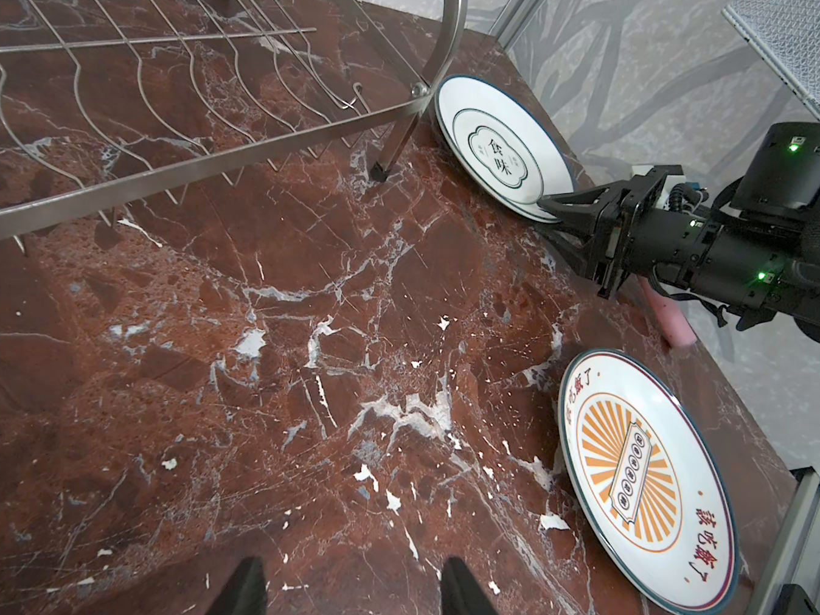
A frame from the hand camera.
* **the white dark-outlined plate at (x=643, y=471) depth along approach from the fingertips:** 0.210 m
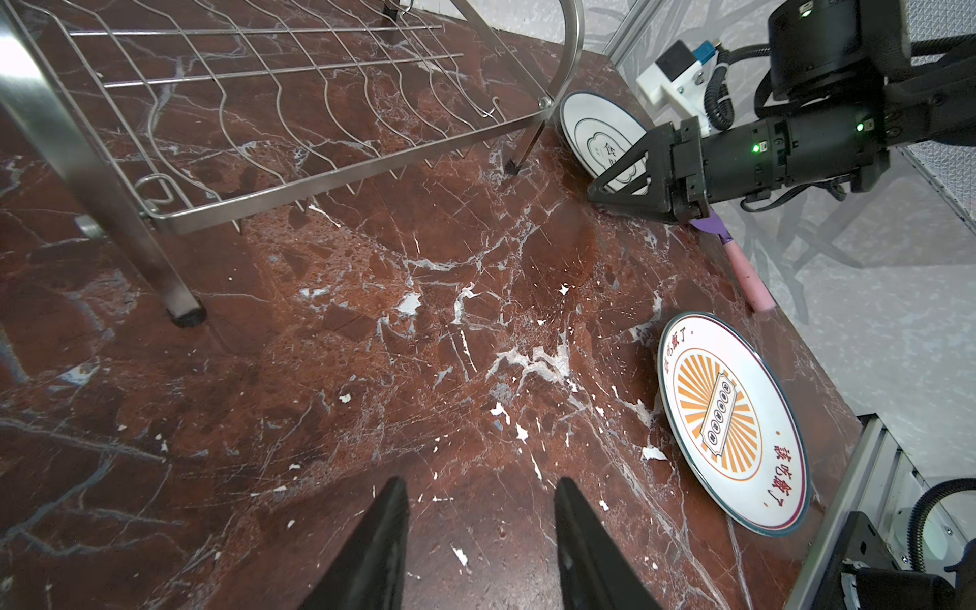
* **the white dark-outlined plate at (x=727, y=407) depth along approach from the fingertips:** 0.214 m
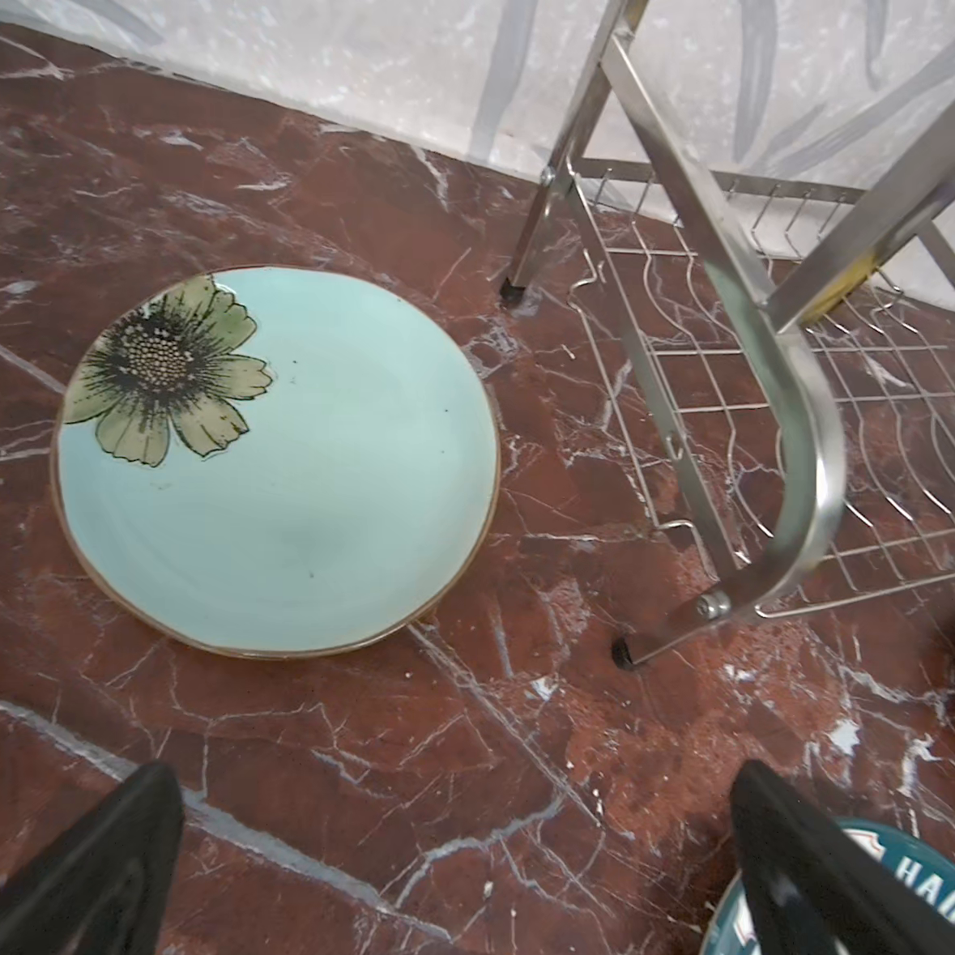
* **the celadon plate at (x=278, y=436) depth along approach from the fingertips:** 0.193 m
